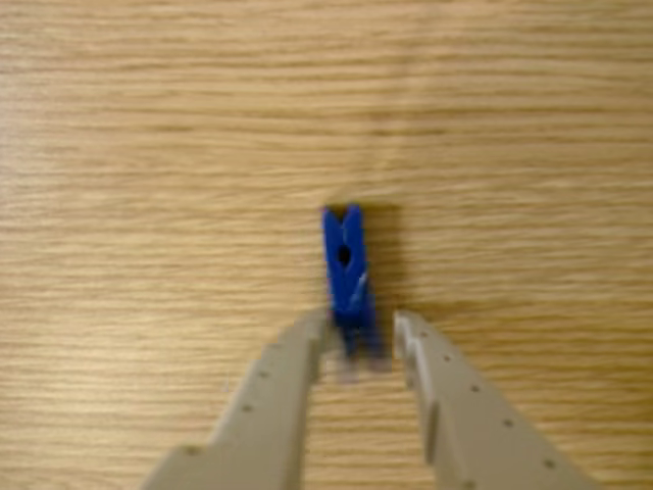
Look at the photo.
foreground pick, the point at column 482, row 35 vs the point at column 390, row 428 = point at column 482, row 35
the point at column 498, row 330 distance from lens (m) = 0.111
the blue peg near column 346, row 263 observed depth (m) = 0.105
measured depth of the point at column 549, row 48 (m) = 0.090
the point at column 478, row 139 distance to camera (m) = 0.098
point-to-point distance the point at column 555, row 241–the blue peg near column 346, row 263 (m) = 0.053
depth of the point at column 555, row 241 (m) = 0.105
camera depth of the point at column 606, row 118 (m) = 0.094
